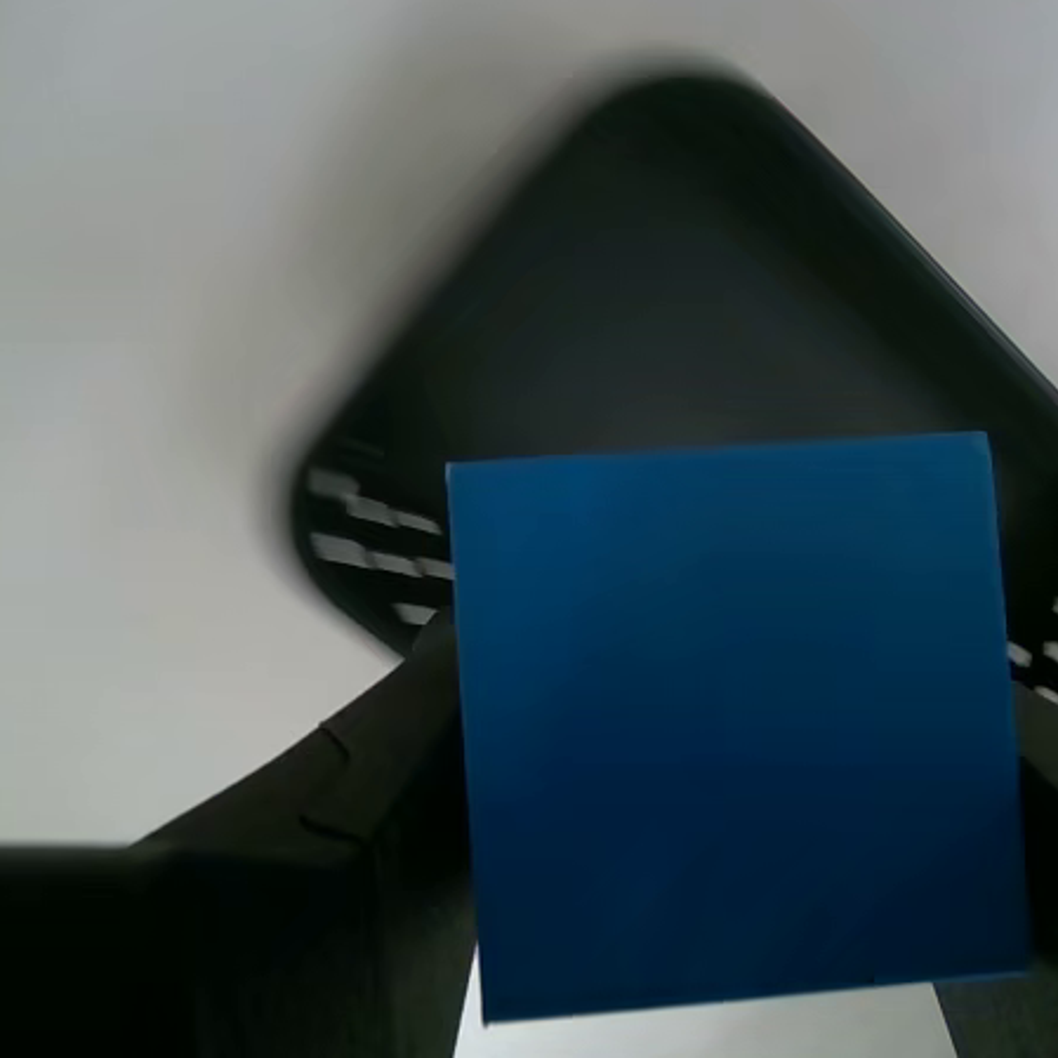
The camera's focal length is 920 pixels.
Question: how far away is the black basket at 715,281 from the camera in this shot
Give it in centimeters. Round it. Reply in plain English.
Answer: Maybe 23 centimetres.

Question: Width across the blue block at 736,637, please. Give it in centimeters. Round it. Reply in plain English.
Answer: 4 centimetres

